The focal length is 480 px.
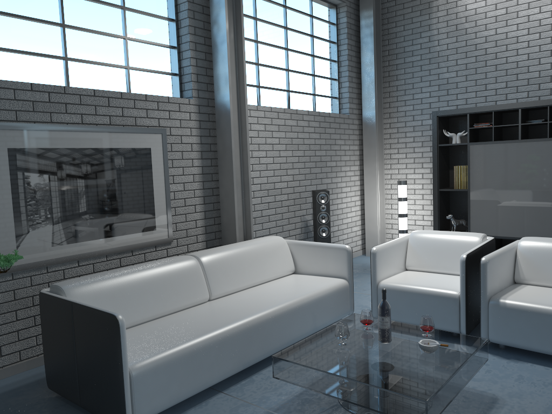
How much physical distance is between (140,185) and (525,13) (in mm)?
4790

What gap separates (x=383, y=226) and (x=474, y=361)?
14.1 feet

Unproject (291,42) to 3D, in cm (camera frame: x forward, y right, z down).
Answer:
(588, 19, -202)

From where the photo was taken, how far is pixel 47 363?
9.51ft

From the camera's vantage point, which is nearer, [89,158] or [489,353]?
[489,353]

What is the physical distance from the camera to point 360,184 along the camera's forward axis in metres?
6.88

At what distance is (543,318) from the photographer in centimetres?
309

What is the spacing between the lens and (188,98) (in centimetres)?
449

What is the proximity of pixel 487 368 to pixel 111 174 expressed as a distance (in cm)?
306

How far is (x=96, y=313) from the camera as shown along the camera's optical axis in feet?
8.10

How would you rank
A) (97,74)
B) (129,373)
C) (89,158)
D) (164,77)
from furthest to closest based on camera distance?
(164,77), (97,74), (89,158), (129,373)

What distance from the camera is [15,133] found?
3243 millimetres

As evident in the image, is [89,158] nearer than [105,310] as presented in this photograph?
No

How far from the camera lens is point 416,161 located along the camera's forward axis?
6562mm

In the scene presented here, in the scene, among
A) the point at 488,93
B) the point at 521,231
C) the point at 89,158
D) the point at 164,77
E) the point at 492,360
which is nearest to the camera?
the point at 492,360

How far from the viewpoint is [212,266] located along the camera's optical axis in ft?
12.0

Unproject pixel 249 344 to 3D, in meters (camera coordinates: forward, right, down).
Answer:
(3.07, -0.17, 0.89)

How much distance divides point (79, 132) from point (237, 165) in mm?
1522

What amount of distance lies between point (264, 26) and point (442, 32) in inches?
93.9

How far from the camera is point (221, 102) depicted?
14.7 ft

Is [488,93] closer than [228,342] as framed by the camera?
No

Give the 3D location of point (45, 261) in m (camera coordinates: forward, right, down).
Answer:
(3.41, -1.65, 0.39)

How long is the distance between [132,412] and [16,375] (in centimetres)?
134
